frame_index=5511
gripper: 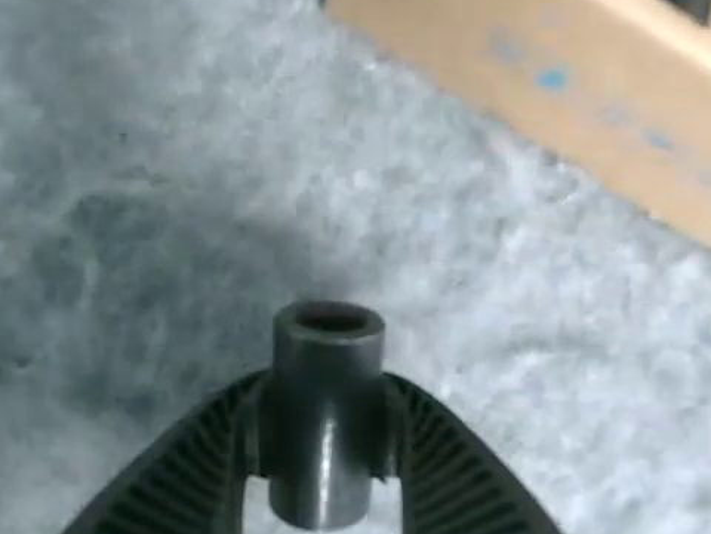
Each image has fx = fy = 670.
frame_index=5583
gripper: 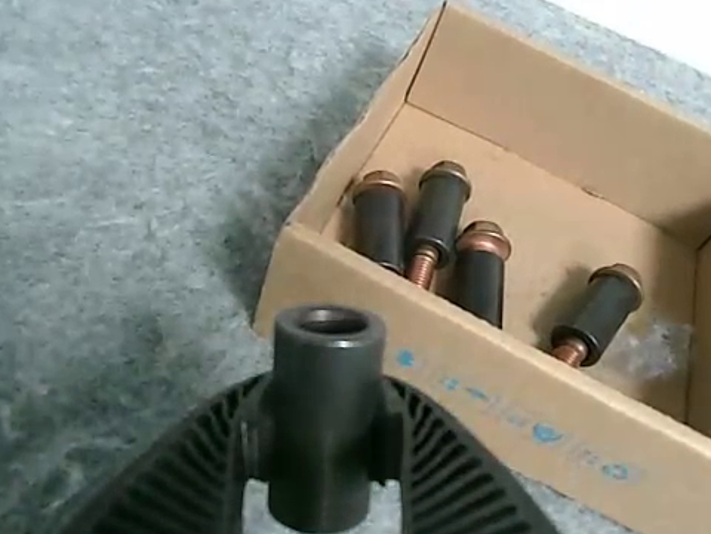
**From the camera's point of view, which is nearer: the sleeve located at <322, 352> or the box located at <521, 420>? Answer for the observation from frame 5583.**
the sleeve

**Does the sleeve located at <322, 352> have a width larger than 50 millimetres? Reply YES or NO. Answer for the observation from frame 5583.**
NO

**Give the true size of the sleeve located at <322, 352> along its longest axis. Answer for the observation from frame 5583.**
about 39 millimetres

